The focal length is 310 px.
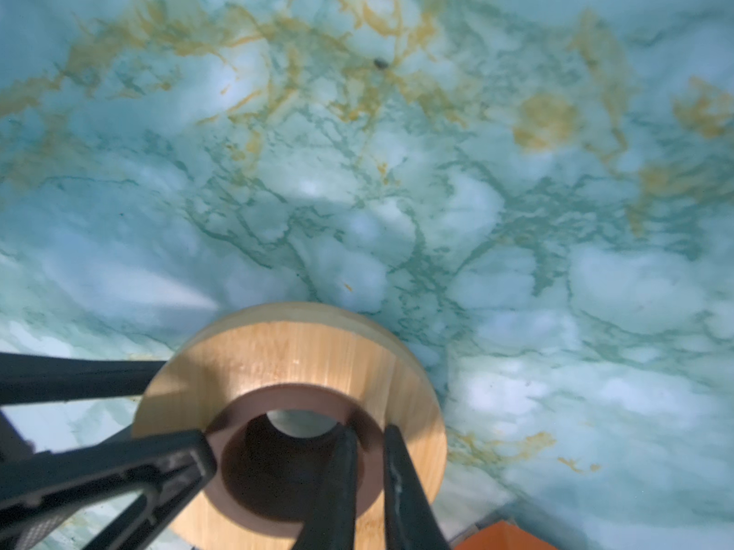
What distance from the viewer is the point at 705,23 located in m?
0.066

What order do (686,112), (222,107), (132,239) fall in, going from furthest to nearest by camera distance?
(132,239) → (222,107) → (686,112)

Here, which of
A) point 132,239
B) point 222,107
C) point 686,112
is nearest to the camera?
point 686,112

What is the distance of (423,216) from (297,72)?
0.054 metres

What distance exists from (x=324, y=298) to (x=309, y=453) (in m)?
0.061

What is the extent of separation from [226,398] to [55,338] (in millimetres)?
131

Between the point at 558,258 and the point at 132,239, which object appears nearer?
the point at 558,258

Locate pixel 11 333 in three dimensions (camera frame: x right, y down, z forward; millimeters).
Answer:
(-182, 28, 159)

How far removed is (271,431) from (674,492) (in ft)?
0.482

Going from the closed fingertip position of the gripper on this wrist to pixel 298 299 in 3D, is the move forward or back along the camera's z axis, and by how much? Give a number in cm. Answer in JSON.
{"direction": "forward", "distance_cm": 1.8}

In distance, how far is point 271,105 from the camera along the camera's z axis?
0.304ft

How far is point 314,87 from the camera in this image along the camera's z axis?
8.8cm

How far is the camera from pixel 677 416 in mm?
98

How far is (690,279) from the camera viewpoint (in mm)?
84

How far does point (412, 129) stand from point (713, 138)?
0.239 feet

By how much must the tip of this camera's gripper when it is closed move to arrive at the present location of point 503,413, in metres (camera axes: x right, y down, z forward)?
(0.050, -0.001, 0.016)

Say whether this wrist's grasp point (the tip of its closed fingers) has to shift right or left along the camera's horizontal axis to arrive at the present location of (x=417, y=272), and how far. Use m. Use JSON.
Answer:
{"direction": "right", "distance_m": 0.017}

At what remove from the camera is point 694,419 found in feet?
0.319

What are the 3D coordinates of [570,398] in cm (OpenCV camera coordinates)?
(6.9, 3.9, 10.4)

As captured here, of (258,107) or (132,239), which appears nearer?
(258,107)

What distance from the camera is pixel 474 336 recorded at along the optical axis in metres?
0.104

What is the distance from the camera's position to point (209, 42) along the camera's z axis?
0.091 meters

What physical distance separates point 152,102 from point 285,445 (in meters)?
0.126

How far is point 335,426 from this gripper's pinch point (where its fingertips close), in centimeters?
3.4

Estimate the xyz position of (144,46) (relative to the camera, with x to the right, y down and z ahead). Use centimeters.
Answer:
(-7.0, -6.8, 9.5)

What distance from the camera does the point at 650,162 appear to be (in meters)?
0.077
